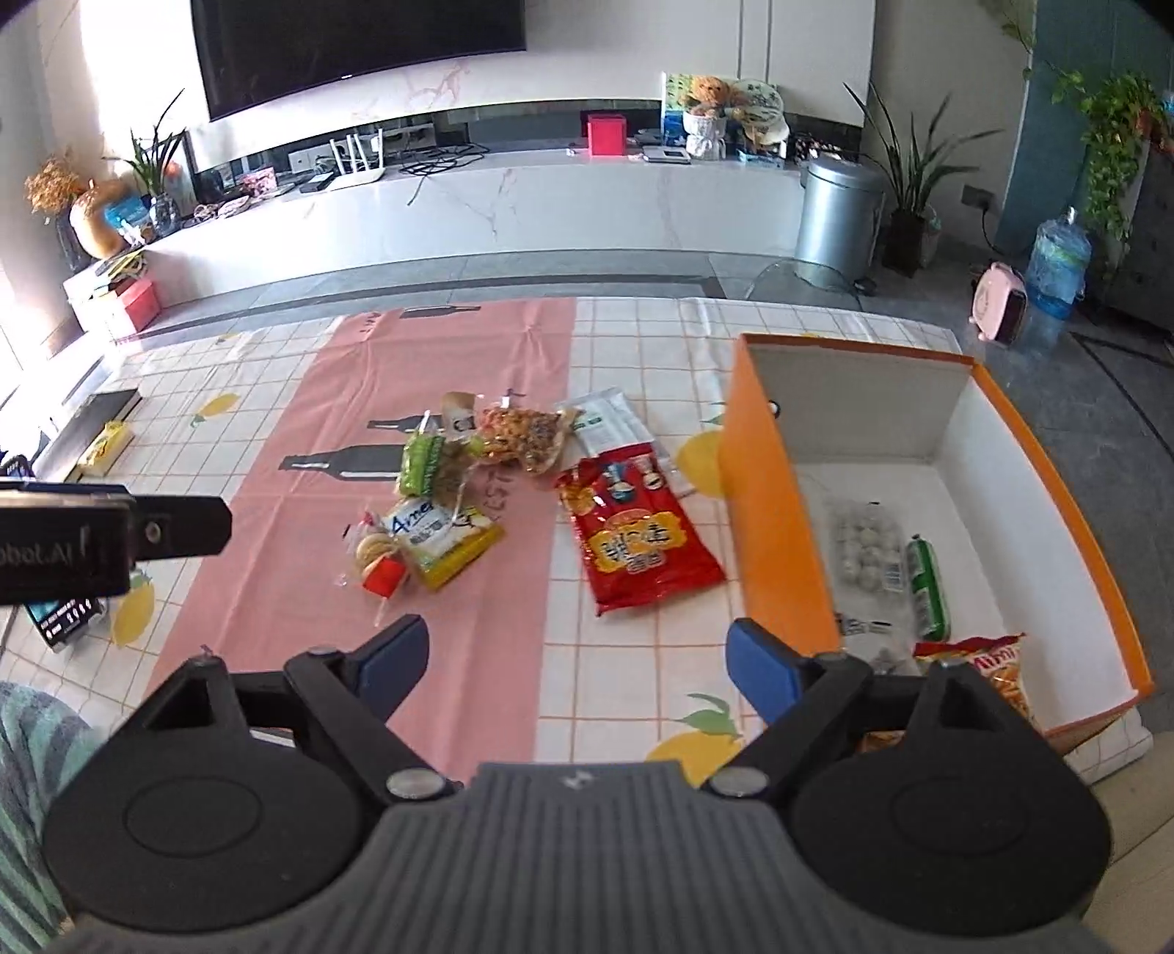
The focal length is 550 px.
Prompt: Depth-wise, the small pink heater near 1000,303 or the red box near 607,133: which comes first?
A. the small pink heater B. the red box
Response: A

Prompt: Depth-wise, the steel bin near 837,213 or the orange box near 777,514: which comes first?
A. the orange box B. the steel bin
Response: A

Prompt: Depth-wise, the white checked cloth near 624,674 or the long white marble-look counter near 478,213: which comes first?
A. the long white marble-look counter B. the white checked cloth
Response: B

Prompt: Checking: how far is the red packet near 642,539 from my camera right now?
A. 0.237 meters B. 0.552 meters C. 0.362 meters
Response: C

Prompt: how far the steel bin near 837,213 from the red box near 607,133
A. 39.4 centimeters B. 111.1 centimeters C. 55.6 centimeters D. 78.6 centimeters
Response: D

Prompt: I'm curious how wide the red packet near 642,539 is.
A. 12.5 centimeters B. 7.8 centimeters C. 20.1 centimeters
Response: B

